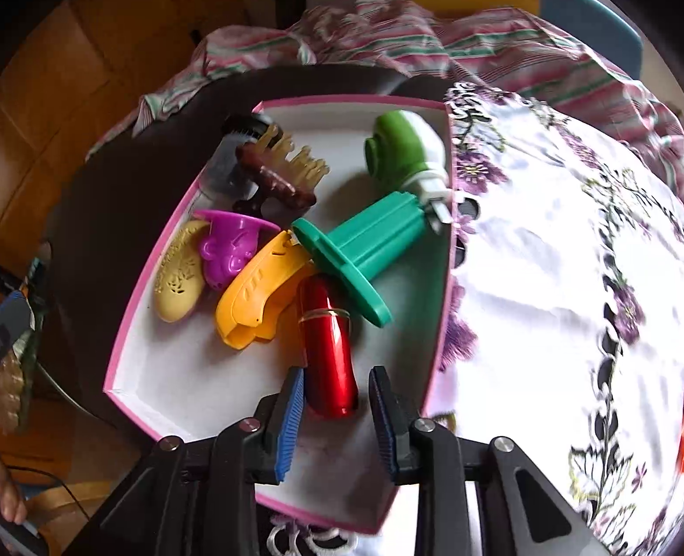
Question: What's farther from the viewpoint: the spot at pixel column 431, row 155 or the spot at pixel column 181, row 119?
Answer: spot at pixel column 181, row 119

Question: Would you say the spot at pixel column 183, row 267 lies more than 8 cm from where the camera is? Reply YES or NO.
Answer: YES

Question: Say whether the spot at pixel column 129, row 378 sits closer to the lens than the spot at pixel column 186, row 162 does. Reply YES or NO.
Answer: YES

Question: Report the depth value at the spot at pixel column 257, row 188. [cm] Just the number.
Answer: 19

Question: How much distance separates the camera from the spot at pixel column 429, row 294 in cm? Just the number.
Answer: 14

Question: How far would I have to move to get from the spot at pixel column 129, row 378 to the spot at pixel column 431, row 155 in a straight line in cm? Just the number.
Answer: 25

